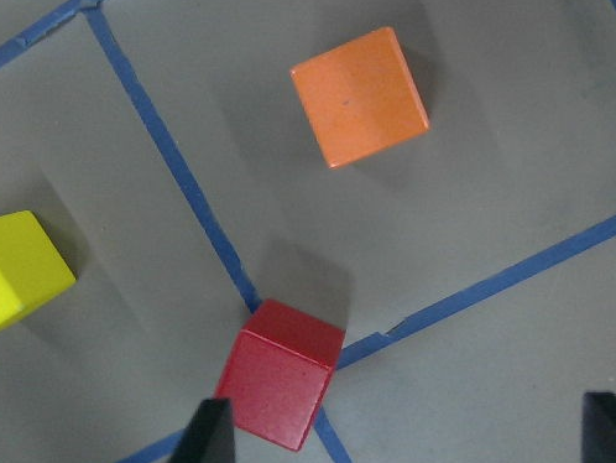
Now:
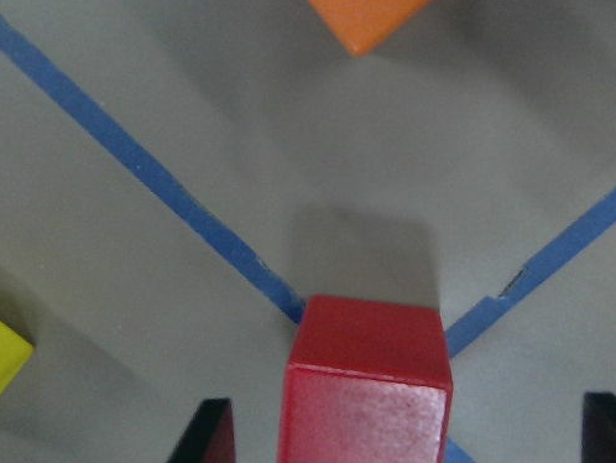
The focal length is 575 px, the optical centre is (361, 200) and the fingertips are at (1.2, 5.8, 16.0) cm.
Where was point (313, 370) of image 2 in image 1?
[255, 337]
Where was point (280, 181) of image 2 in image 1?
[269, 220]
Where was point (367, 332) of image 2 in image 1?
[295, 327]
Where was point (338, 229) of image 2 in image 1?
[296, 261]
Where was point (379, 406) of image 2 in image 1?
[287, 369]
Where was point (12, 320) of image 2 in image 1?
[69, 259]
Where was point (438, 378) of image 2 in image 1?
[326, 363]
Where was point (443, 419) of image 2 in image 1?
[322, 389]
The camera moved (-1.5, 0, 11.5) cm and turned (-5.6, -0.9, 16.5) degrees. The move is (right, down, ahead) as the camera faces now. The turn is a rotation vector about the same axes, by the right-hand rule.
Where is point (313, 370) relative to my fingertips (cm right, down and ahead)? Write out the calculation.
Match in image 1: (255, 337)
Lens distortion: small
Corrected for the turn = (255, 337) rotated by (5.6, 0.9, -16.5) degrees = (301, 302)
Disparity in y = 302 - 370 = -68 px
Pixels from centre = 302 - 200 = 102 px
Depth = (focal length * move down - pixels from centre * move ahead) / disparity = (575 * 0 - 102 * 11.5) / (-68) = (0 - 1173) / (-68) = -1173 / (-68) = 17.2 cm
Right of the camera = (x - centre x) * depth / focal length = (313 - 361) * 17.2 / 575 = -1.4 cm
Down from the camera = (y - centre y) * depth / focal length = (370 - 200) * 17.2 / 575 = 5.1 cm
Offset = (right, down, depth) - fingertips = (-1.4, 5.1, 17.2) - (1.2, 5.8, 16.0) = (-2.6, -0.7, 1.2) cm
Between the fingers? maybe
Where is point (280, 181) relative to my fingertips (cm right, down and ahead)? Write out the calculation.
Match in image 1: (269, 220)
Lens distortion: small
Corrected for the turn = (269, 220) rotated by (5.6, 0.9, -16.5) degrees = (280, 189)
Disparity in y = 189 - 181 = 8 px, too small to triangulate
Depth by eye: about 20.1 cm
Right of the camera = (x - centre x) * depth / focal length = (280 - 361) * 20.1 / 575 = -2.8 cm
Down from the camera = (y - centre y) * depth / focal length = (181 - 200) * 20.1 / 575 = -0.7 cm
Offset = (right, down, depth) - fingertips = (-2.8, -0.7, 20.1) - (1.2, 5.8, 16.0) = (-4.0, -6.5, 4.1) cm
Between the fingers? no
